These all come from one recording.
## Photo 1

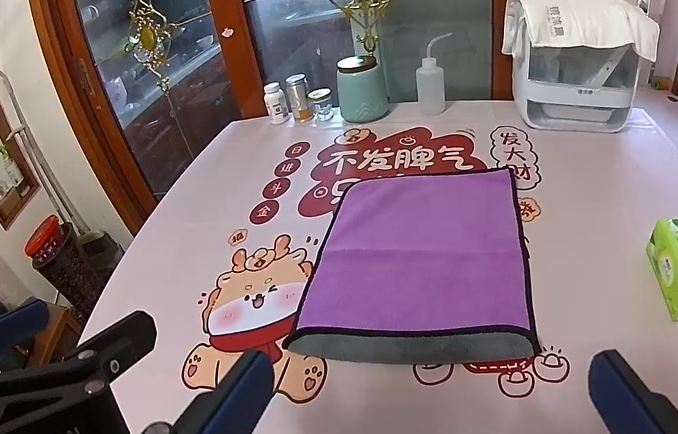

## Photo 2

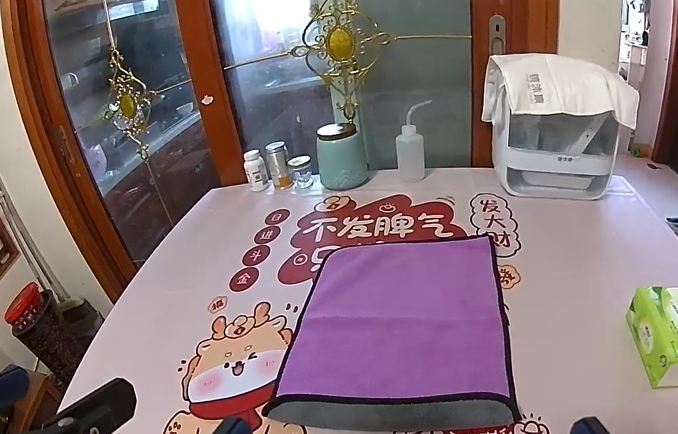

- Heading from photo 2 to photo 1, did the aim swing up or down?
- down
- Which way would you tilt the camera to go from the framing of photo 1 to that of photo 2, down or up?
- up
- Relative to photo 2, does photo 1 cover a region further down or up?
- down
